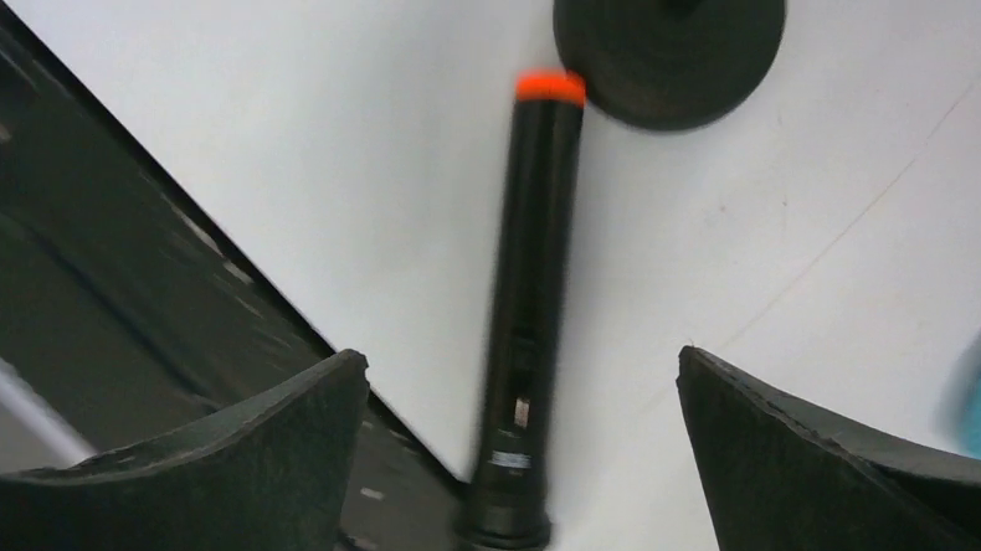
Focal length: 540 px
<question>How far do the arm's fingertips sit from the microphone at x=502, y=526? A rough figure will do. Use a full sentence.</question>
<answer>The microphone at x=502, y=526 is located 13 centimeters from the end effector's fingertips.</answer>
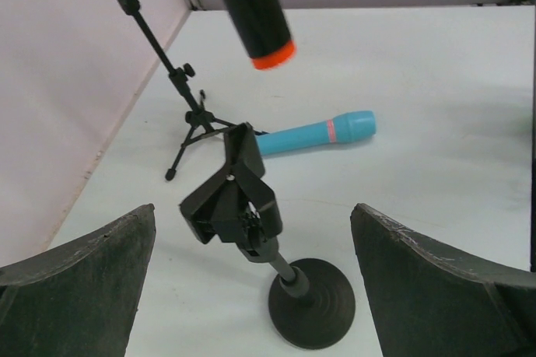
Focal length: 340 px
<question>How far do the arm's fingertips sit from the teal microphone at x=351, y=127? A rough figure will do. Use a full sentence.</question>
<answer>The teal microphone at x=351, y=127 is located 39 centimeters from the end effector's fingertips.</answer>
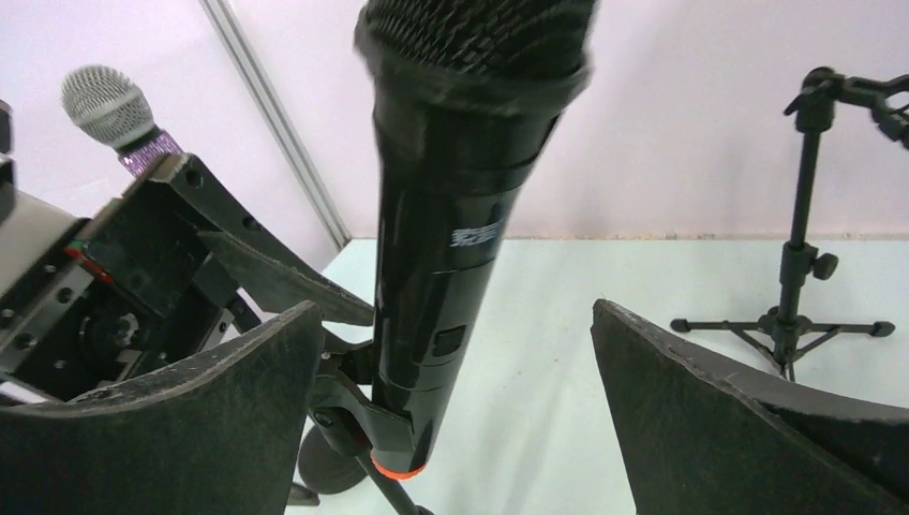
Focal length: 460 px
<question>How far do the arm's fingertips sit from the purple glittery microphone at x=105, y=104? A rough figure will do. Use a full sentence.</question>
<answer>The purple glittery microphone at x=105, y=104 is located 32 centimeters from the end effector's fingertips.</answer>
